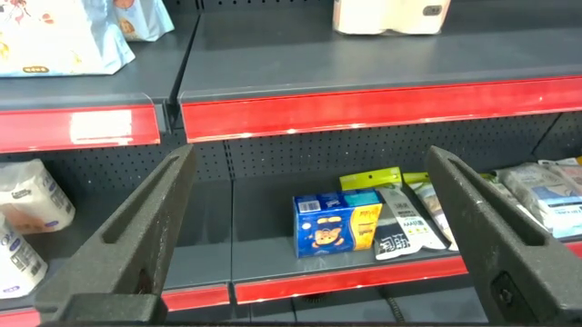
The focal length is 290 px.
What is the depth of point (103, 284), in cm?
6.7
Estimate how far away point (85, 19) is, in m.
0.292
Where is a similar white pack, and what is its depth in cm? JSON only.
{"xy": [37, 208], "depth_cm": 62.0}
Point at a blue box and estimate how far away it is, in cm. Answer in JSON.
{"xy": [336, 216], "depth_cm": 54.9}
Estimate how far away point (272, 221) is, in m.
0.692
